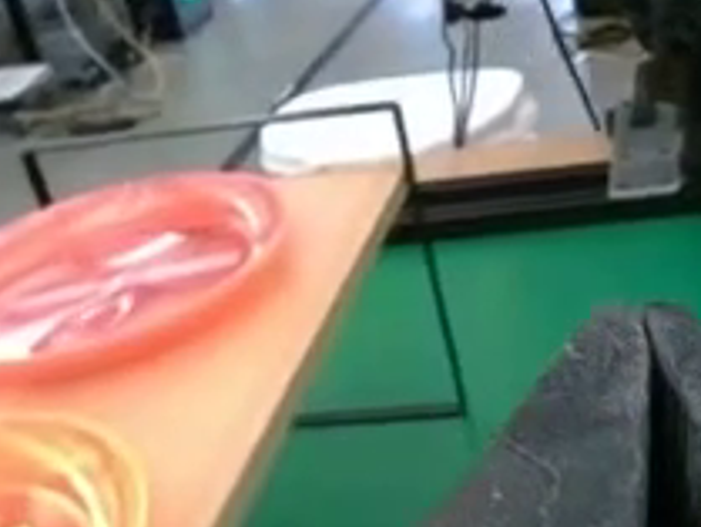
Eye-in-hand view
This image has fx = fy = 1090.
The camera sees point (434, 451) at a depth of 0.57 meters.
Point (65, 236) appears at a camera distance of 0.52 meters.
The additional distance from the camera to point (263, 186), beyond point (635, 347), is 0.42 meters.
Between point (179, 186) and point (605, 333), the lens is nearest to point (605, 333).
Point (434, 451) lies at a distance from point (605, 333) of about 0.49 meters.
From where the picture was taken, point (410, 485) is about 0.56 meters away.
